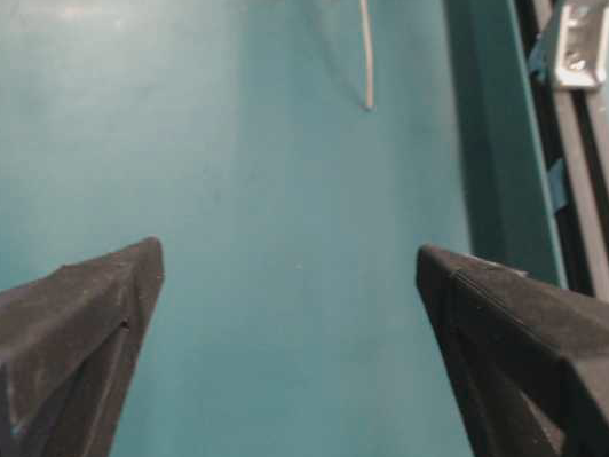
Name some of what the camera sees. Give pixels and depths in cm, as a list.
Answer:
- small white bracket (582, 37): 29.2 cm

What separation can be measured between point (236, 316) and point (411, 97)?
0.129 metres

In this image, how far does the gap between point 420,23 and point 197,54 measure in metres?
0.107

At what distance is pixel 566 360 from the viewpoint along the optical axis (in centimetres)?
9.9

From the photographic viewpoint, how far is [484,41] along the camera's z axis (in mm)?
346

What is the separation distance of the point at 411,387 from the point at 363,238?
6.1 centimetres

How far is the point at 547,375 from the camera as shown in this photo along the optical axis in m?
0.105

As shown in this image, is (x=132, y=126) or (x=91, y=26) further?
(x=91, y=26)

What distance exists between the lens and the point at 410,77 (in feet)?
1.090

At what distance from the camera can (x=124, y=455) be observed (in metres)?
0.241

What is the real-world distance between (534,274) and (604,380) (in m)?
0.200

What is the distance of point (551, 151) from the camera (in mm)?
286

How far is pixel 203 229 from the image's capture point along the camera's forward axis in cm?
28.5

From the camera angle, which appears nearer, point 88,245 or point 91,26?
point 88,245

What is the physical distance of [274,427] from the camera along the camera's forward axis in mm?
249

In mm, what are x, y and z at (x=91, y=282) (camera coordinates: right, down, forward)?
(-37, 9, 124)

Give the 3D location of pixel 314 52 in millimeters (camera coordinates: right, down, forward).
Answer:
(4, -81, 336)

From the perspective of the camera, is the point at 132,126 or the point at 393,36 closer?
the point at 132,126
